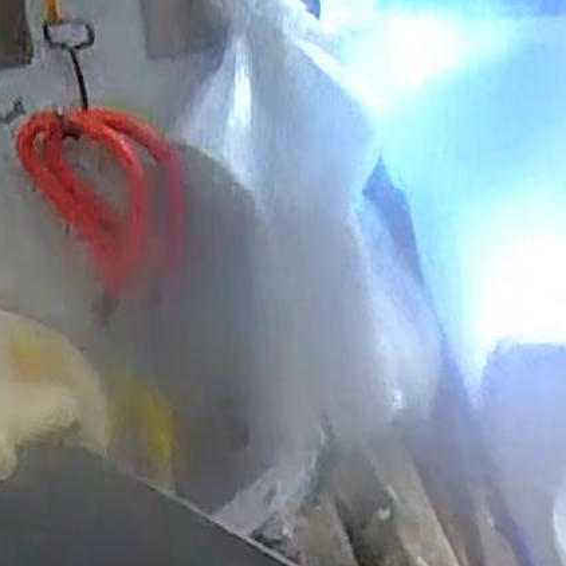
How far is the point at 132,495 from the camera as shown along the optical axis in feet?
1.796

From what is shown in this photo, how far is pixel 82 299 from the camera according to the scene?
60.9cm

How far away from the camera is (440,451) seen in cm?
131.6

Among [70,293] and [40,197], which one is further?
[70,293]

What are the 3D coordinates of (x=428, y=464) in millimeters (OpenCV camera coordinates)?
(190, 238, 1315)

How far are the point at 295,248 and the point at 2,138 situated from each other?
1.141 ft

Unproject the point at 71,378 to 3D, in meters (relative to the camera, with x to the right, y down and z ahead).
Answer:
(-0.114, 0.052, 0.537)

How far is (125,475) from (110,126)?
18.6 centimetres

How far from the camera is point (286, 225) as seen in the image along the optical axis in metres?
0.788

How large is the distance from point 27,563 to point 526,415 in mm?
903

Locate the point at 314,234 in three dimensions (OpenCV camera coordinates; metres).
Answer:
(0.026, -0.040, 0.822)

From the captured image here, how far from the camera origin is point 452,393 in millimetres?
1290

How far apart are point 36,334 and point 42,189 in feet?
0.256

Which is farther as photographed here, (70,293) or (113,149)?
(70,293)

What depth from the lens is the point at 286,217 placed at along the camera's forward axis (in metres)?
0.779

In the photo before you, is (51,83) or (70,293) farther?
(70,293)

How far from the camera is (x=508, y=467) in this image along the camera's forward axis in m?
1.347

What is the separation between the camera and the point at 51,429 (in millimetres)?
508

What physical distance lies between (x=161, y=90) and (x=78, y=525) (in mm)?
263

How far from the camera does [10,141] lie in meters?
0.516

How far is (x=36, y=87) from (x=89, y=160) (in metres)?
0.045
